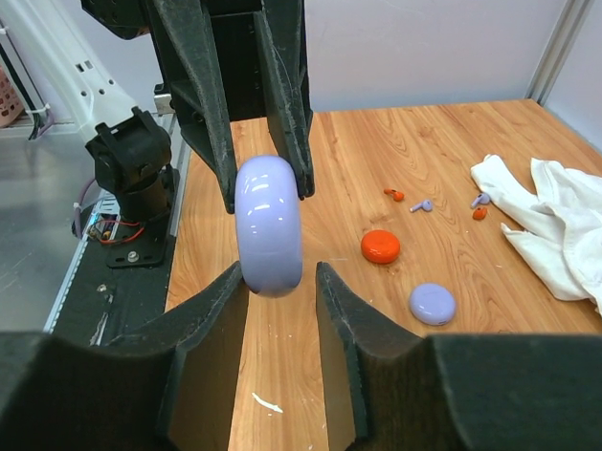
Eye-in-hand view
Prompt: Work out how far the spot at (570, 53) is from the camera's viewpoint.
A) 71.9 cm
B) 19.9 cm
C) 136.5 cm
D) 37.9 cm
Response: A)

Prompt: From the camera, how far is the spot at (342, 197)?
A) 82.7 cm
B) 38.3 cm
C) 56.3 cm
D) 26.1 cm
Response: C)

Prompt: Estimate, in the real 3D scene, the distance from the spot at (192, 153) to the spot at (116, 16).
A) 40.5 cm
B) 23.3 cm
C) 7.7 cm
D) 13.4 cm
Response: A)

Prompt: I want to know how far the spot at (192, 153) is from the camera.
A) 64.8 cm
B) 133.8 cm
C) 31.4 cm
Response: A)

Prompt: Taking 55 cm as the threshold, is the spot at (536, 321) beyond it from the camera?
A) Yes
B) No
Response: B)

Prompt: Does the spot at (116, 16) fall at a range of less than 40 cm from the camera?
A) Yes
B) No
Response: A)

